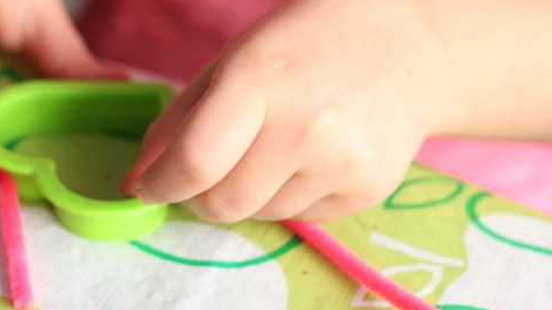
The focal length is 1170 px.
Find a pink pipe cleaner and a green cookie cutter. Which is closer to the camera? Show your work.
Pink pipe cleaner: at (380, 282), depth: about 30.5 cm
Green cookie cutter: at (70, 120), depth: about 35.1 cm
Compare the depths: 30.5 < 35.1
Answer: pink pipe cleaner
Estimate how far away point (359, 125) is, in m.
0.300
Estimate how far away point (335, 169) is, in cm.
30.0
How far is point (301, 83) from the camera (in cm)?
29.5
